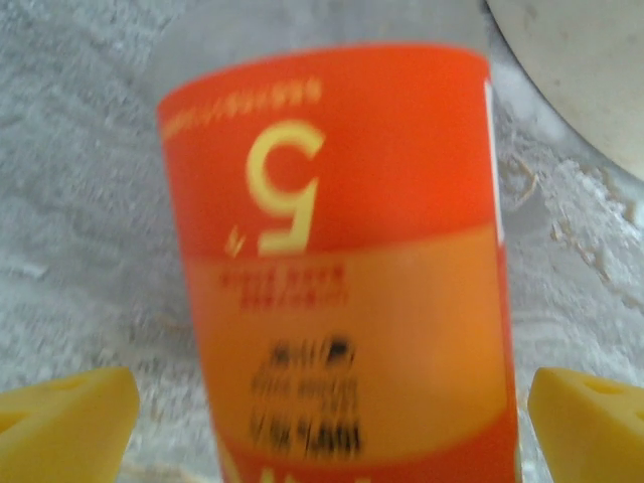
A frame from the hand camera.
Query: Along the viewing direction, how far away is the spot at pixel x=327, y=434?
Result: From the viewpoint of this photo, the spot at pixel x=327, y=434 is 51 mm away.
Query: Kindly provide the distance between the spot at pixel x=327, y=434 and the spot at pixel x=549, y=67.
Result: A string stretched from the spot at pixel x=327, y=434 to the spot at pixel x=549, y=67 would measure 111 mm.
Query: depth from camera for the spot at pixel x=549, y=67
Result: Seen from the camera, the spot at pixel x=549, y=67 lies at a depth of 108 mm.
